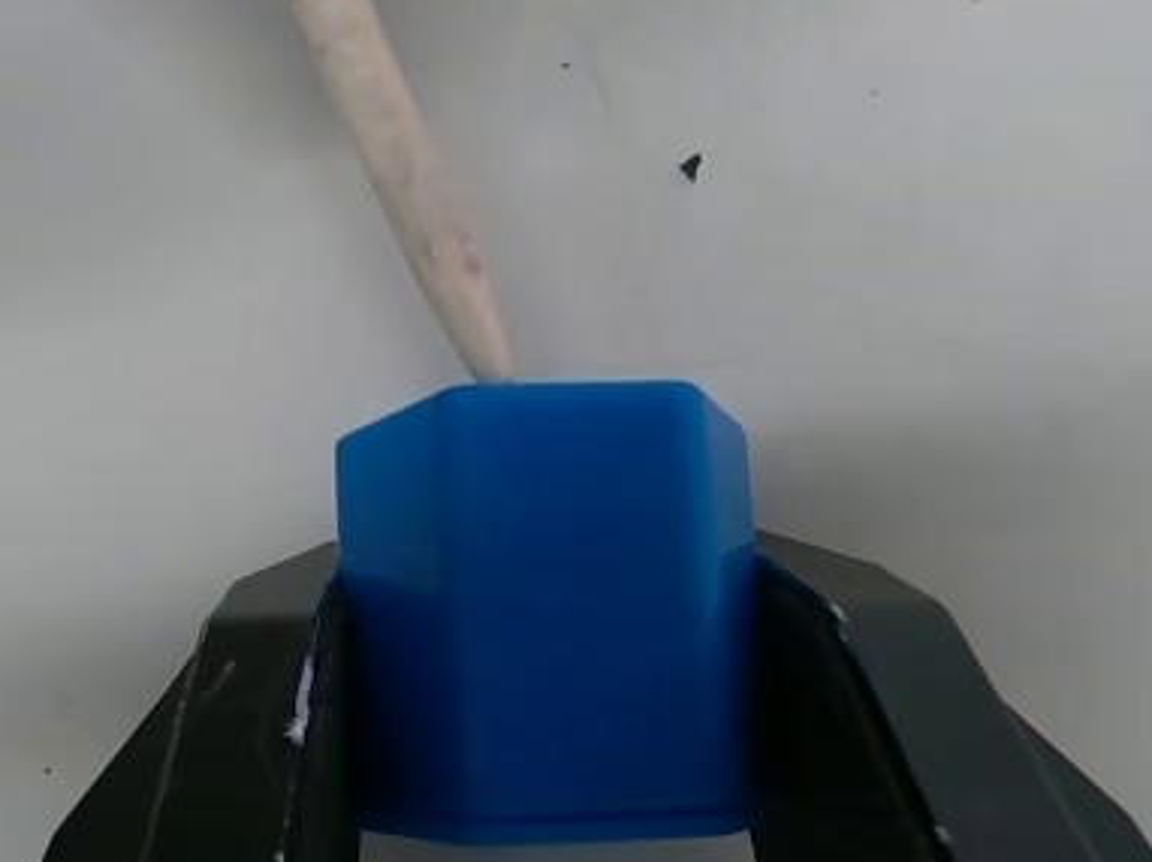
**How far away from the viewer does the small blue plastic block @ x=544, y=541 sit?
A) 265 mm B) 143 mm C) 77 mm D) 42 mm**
C) 77 mm

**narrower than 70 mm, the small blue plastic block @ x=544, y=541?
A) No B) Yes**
B) Yes

